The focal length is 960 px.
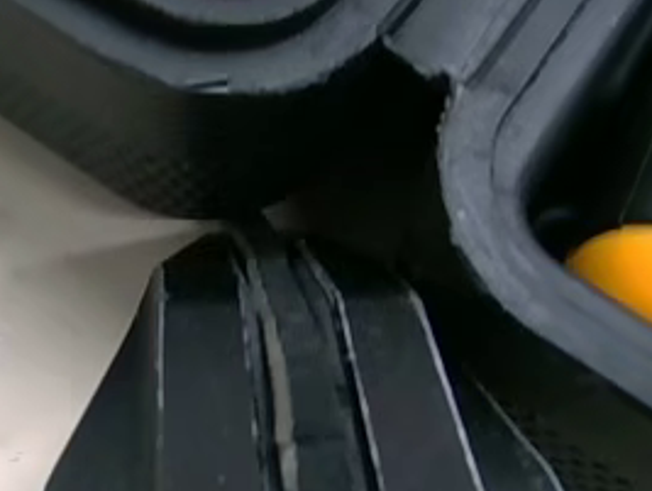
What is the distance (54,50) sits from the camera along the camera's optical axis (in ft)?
0.24

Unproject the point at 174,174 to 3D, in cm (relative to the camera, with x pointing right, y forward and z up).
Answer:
(-1.3, 8.2, 0.6)

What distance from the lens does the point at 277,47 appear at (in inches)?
2.79

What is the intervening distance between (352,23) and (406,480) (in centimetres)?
3.5

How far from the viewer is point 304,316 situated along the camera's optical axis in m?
0.07

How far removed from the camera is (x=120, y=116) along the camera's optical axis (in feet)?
0.25

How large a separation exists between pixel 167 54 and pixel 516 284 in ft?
0.10

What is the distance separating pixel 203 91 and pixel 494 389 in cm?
3.0

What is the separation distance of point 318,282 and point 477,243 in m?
0.01

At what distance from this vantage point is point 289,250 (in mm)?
75

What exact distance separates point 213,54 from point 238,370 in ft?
0.07

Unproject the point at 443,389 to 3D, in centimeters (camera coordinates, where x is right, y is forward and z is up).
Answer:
(0.7, 6.3, -0.9)

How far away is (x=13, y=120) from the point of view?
0.294 ft

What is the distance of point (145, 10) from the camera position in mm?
69

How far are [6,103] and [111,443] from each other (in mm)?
39

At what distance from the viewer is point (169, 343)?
0.07 metres

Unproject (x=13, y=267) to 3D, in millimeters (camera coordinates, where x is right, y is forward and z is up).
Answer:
(-32, 95, -2)

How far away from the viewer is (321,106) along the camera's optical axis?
0.247ft
